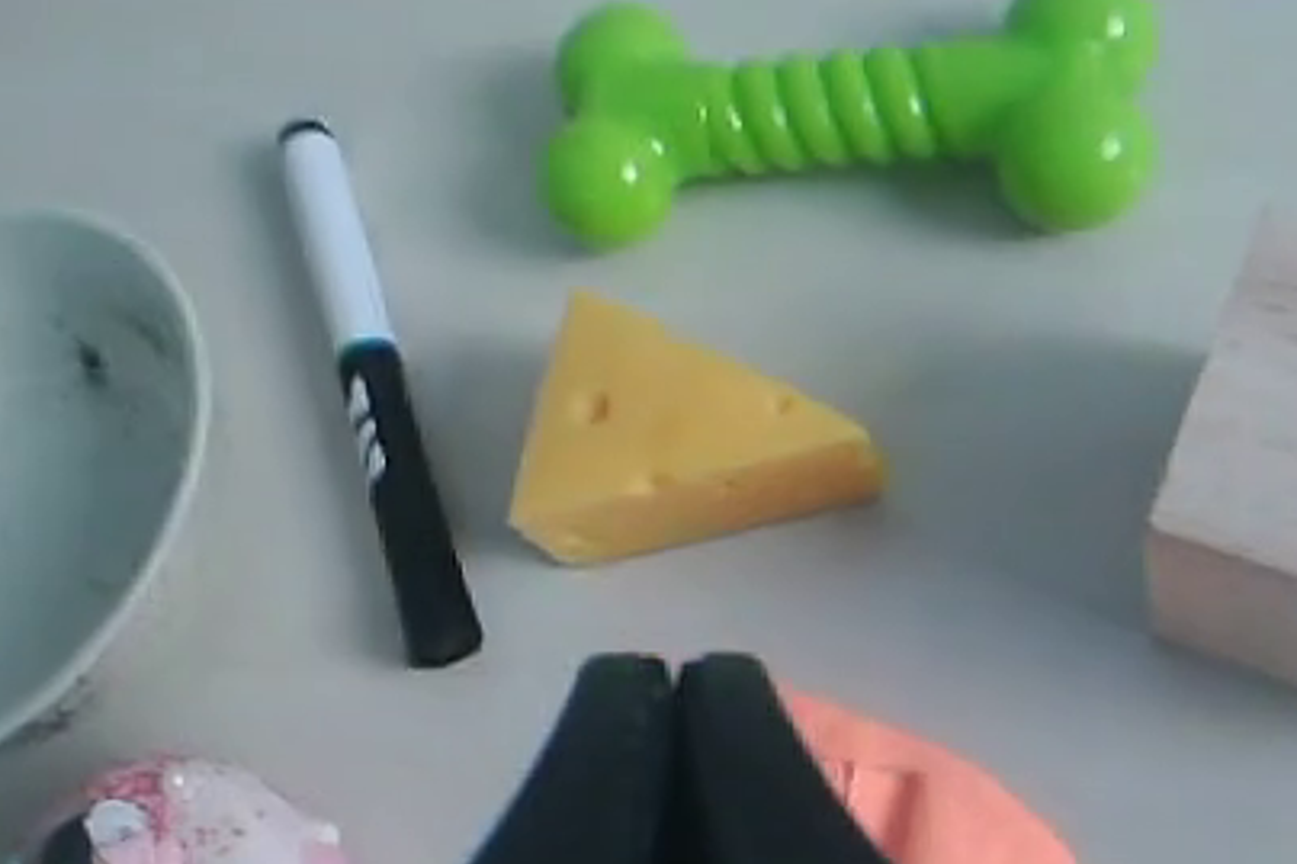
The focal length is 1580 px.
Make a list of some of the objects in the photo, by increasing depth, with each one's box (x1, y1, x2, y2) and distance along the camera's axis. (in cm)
1. yellow cheese wedge: [510, 292, 883, 565]; 30.9 cm
2. black and white marker: [279, 119, 485, 668]; 32.9 cm

